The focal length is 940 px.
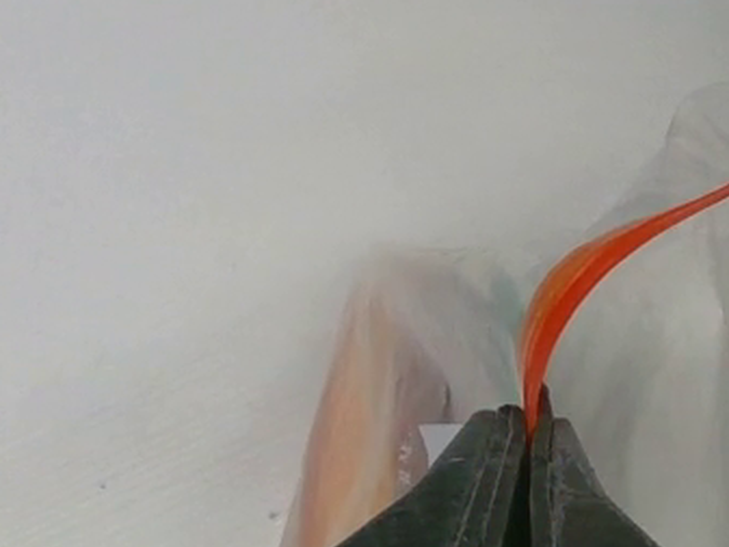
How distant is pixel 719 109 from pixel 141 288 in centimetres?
30.4

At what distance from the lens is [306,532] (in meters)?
0.39

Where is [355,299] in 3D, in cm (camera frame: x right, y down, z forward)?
(-0.2, 1.2, 43.9)

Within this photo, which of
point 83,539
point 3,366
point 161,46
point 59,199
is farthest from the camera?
point 161,46

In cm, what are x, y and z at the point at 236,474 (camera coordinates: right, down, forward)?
(-5.1, 8.4, 40.5)

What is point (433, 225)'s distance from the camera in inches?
17.96

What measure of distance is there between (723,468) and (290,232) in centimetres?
22.8

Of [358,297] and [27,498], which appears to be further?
[358,297]

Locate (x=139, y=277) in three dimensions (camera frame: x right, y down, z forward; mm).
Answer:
(-96, 3, 443)

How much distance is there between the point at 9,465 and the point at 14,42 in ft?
0.68

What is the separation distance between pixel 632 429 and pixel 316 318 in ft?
0.50

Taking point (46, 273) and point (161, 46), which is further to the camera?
point (161, 46)

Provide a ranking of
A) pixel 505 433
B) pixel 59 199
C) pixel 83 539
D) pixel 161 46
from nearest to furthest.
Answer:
1. pixel 505 433
2. pixel 83 539
3. pixel 59 199
4. pixel 161 46

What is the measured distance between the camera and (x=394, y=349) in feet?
1.36

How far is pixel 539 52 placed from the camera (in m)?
0.50

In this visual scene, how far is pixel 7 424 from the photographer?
41.5 centimetres

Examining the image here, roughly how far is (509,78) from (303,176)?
12.0cm

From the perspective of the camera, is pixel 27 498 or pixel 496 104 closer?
pixel 27 498

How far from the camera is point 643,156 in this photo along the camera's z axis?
47.4 centimetres

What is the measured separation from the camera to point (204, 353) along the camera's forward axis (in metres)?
0.43

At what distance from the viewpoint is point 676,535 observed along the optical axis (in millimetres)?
389

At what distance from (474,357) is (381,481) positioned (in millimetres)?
65

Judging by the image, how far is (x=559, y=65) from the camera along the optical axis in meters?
0.50
